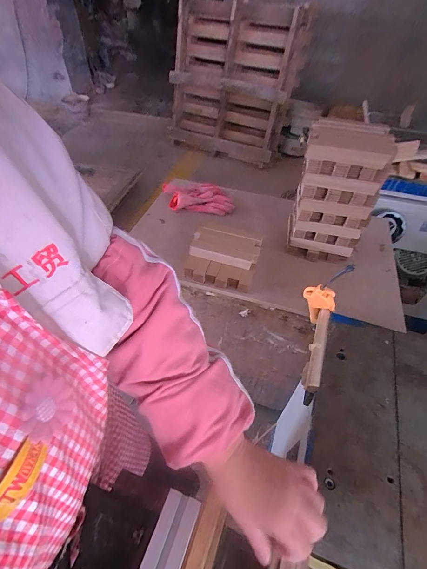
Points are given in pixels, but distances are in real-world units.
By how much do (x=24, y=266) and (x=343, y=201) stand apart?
66.0 centimetres

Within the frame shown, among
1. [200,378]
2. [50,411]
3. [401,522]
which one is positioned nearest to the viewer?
[50,411]

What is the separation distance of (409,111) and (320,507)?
2.112 metres

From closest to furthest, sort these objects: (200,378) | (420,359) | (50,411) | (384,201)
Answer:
(50,411)
(200,378)
(420,359)
(384,201)

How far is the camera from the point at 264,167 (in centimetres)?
264.1

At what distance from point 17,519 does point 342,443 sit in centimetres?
39.8

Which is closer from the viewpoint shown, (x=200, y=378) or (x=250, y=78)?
(x=200, y=378)

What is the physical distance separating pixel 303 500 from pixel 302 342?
494 millimetres

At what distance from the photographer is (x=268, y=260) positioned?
0.822 m

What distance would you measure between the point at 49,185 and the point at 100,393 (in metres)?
0.168

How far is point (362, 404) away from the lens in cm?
44.9

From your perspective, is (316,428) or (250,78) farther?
(250,78)

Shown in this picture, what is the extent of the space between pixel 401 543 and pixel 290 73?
2.802m

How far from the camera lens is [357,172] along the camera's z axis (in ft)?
2.022

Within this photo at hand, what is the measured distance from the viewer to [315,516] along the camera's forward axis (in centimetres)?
30.0

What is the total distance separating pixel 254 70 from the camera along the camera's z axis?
88.82 inches

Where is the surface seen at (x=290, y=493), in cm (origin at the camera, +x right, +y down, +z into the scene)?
(8.0, 21.6, 30.1)

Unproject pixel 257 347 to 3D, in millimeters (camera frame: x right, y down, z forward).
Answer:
(130, 185, 863)

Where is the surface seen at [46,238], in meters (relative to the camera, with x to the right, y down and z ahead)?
(-0.107, -0.029, 0.187)

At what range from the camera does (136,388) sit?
0.311 m

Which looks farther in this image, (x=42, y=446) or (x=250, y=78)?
(x=250, y=78)

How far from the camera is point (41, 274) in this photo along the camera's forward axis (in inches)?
7.54

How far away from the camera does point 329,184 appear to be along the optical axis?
2.119ft
